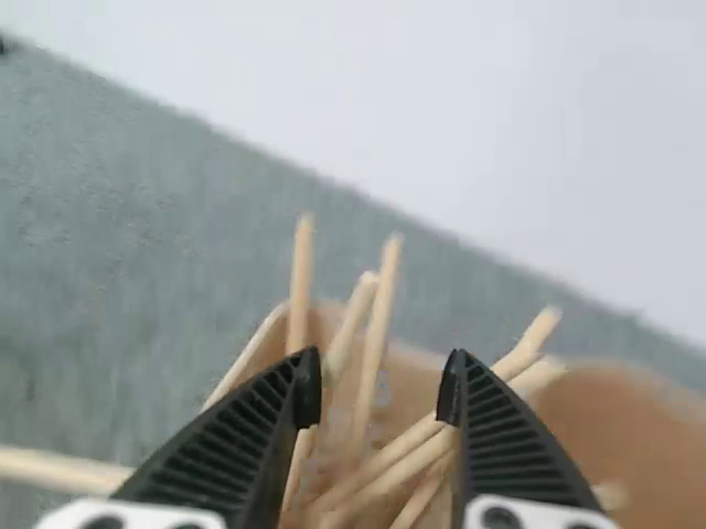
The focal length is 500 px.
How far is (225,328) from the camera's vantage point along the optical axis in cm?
35.9

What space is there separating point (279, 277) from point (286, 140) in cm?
20.4

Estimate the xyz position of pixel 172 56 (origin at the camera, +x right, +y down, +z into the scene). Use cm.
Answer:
(-19.3, -22.7, 55.4)

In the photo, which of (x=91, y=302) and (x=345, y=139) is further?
(x=345, y=139)

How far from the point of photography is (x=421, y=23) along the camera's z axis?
0.447 metres

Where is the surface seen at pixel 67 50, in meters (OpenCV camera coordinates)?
(-0.337, -0.255, 0.603)

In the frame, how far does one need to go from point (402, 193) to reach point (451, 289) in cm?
13.2

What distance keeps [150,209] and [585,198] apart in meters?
0.395

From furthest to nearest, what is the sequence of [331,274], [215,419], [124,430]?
[331,274], [124,430], [215,419]

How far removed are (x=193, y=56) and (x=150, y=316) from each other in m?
0.325

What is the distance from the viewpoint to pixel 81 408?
0.294m

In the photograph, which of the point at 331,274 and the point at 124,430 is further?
the point at 331,274

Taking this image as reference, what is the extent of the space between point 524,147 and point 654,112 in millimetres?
104

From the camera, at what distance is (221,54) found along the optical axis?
0.532m

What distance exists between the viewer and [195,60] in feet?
1.791

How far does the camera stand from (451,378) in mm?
114

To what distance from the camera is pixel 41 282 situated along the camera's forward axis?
35.8 centimetres

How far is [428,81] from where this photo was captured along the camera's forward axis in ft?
1.538

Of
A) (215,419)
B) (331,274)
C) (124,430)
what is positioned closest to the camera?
(215,419)

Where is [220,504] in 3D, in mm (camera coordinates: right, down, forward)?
(-20, 38, 79)

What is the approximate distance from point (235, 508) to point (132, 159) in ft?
1.569

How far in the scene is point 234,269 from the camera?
1.335 feet

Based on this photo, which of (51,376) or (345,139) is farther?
(345,139)
